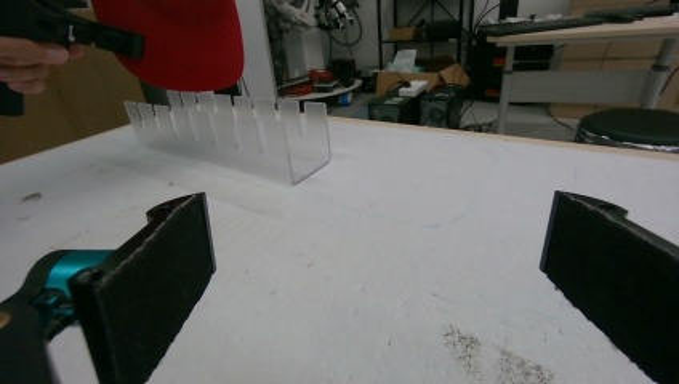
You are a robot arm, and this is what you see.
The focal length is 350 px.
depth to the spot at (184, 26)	35cm.
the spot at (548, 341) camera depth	17cm.
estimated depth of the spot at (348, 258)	24cm.
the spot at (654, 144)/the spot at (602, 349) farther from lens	The spot at (654, 144).
